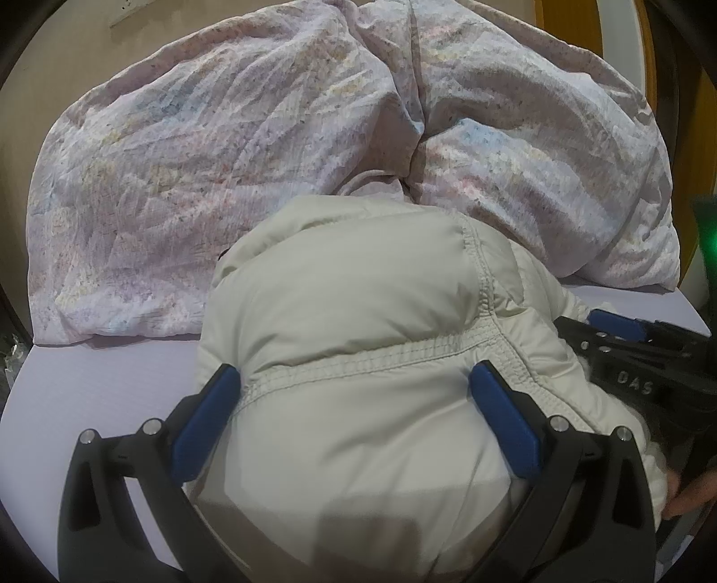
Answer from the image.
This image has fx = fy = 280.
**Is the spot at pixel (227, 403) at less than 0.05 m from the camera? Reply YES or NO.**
NO

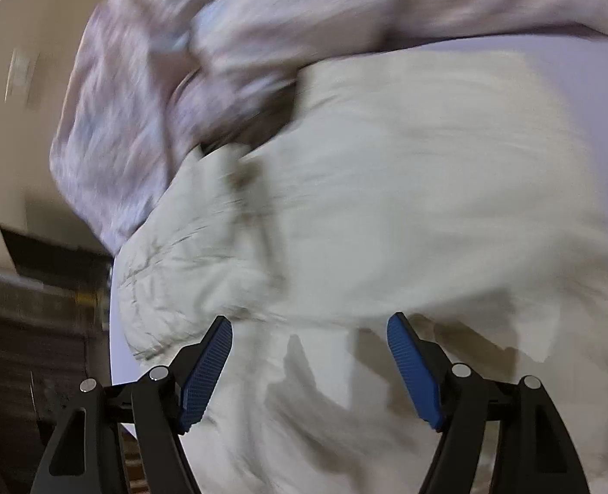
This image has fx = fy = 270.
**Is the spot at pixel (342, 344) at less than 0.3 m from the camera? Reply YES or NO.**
YES

